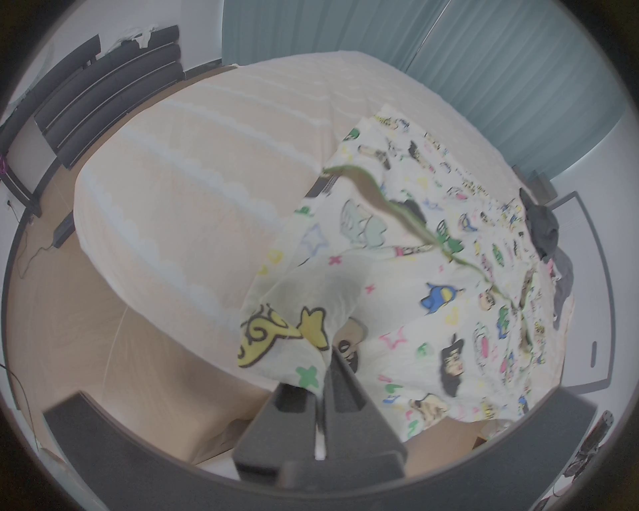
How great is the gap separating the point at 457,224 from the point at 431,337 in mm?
159

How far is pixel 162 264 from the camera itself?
4.04 inches

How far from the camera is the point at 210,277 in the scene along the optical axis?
11.1cm

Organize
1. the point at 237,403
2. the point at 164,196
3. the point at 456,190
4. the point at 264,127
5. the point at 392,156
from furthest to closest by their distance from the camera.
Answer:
the point at 456,190 → the point at 392,156 → the point at 264,127 → the point at 164,196 → the point at 237,403

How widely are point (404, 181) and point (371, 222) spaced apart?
0.094 m

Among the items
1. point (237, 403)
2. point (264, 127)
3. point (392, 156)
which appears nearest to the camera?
point (237, 403)

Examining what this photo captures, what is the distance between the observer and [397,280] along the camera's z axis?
0.129m

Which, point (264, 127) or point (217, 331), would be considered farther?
point (264, 127)

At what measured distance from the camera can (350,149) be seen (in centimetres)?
18.1

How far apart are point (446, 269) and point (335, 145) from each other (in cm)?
18.8

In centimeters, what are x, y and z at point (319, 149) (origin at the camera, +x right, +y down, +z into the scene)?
(0.1, -12.0, 17.7)

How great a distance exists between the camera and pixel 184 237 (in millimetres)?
112

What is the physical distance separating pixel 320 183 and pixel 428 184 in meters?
0.164

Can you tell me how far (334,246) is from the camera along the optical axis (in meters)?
0.130

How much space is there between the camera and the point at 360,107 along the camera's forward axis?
254mm

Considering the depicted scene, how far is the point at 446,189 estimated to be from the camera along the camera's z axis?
22.3cm

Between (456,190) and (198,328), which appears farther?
(456,190)

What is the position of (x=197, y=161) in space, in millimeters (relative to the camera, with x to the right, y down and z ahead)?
(-117, -91, 132)

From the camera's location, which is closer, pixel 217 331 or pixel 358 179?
pixel 217 331

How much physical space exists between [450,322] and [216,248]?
0.220 m

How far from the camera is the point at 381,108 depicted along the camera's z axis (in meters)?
0.279

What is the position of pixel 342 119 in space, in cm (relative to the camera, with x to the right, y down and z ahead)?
(3.5, -20.4, 21.8)

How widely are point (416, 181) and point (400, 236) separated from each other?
0.105 metres
